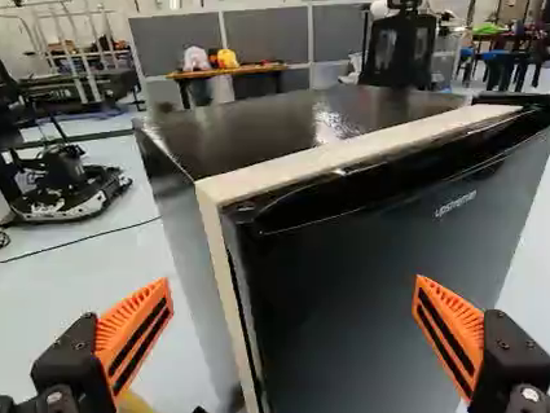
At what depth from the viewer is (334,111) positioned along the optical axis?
0.417 meters

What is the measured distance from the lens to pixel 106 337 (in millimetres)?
129

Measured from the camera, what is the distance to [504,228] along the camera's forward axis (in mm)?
400

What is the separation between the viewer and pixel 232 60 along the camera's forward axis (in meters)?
2.565

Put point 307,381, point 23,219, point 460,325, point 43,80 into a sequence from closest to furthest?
point 460,325 → point 307,381 → point 23,219 → point 43,80

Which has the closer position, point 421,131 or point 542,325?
point 421,131

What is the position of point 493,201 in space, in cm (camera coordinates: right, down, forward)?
(25.8, -0.6, 34.9)

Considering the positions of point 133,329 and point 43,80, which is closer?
point 133,329

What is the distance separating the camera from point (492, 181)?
1.077 feet

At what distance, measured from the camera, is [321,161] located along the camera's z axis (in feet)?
0.828

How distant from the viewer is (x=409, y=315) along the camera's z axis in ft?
1.115

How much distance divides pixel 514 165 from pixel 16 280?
186.9cm

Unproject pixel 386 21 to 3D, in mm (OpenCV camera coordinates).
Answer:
(603, -996, 1666)

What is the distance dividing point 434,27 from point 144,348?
207.2cm

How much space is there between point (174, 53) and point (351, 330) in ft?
9.561

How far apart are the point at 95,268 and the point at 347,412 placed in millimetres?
1447

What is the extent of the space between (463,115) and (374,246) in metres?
0.222

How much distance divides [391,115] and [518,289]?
1142mm

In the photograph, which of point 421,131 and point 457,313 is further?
point 421,131

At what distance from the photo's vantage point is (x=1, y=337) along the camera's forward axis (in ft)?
3.737

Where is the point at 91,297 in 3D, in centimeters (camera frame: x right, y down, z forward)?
(-75.5, 37.6, 129.0)

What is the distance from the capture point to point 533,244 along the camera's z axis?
132.8 cm

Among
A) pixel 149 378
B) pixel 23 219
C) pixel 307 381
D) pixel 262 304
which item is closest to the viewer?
pixel 262 304
